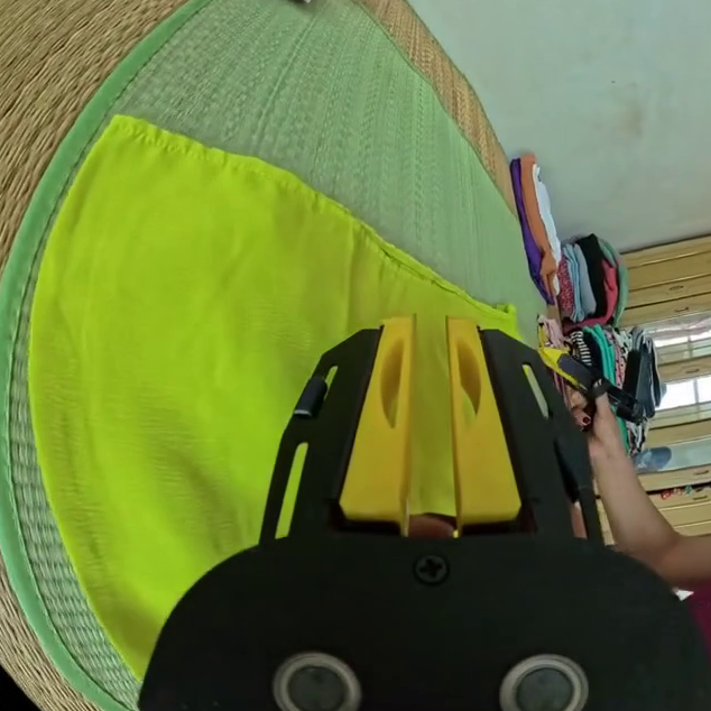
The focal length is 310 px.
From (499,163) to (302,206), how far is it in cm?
118.4

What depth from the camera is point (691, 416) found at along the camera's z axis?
4.731 ft

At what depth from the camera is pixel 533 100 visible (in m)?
0.84

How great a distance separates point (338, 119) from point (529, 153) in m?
1.32

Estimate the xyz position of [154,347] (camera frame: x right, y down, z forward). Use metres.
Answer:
(-0.111, -0.003, 0.158)

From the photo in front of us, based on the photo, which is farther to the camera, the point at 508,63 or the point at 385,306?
the point at 508,63

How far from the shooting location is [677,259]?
57.98 inches

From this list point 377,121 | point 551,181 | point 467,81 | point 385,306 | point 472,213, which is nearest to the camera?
point 385,306

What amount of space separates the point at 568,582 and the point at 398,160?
20.70 inches

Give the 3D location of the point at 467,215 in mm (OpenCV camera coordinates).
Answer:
(240, -313, 626)

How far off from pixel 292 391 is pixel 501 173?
1235 mm

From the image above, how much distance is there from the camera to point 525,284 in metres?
1.00

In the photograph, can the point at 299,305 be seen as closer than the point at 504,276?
Yes

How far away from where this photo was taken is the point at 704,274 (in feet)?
4.28

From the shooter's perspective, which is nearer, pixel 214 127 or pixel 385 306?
pixel 214 127

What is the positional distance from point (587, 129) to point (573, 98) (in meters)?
0.21

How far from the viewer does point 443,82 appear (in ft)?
2.15

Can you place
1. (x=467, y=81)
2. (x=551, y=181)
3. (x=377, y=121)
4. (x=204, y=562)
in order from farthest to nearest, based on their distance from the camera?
(x=551, y=181) > (x=467, y=81) > (x=377, y=121) > (x=204, y=562)

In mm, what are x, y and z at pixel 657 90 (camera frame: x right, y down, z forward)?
(1114, -1056, 535)

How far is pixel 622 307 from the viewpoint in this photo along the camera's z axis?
4.971 ft

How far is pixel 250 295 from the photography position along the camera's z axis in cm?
19.2

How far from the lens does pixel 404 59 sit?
1.635ft

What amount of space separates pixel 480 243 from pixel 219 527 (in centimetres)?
72.7
